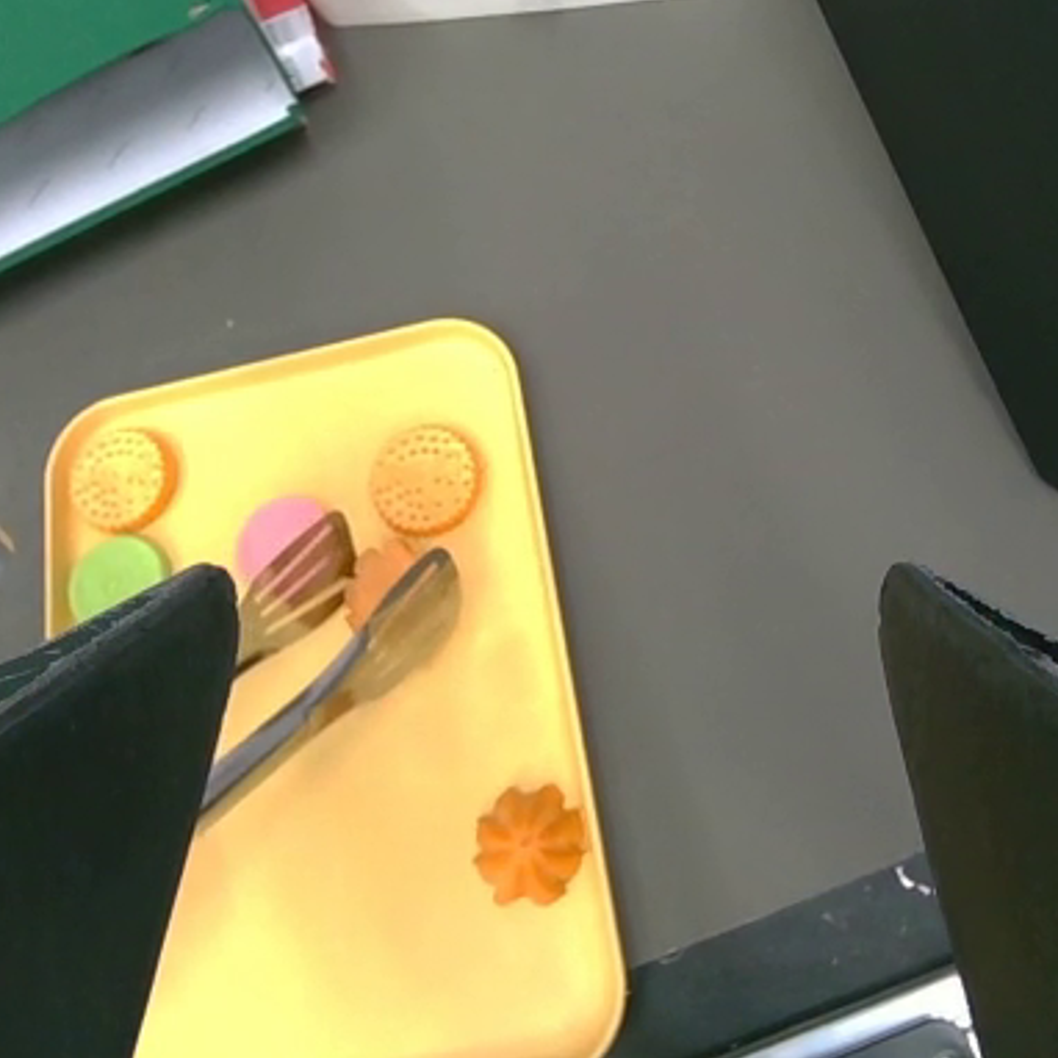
Q: Looking at the picture, is the yellow tray at (344, 956) down or up from the orange cookie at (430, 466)? Just say which.
a) down
b) up
A: a
Q: Toward which side of the image, left or right, must the yellow tray at (344, 956) move to be horizontally centred?
a) right
b) left
A: a
Q: Is the orange flower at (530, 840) narrow enough to grasp if the fingers open to 0.7in?
a) No
b) Yes
A: a
Q: From the camera's view, does the orange flower sit to the right or to the left of the yellow tray at (344, 956)?
a) right
b) left
A: a
Q: Say whether the orange flower appears up or down from the orange cookie in the image.
a) down
b) up
A: a
Q: Please say whether the orange cookie is too wide for gripper fingers that open to 1in.
a) No
b) Yes
A: b
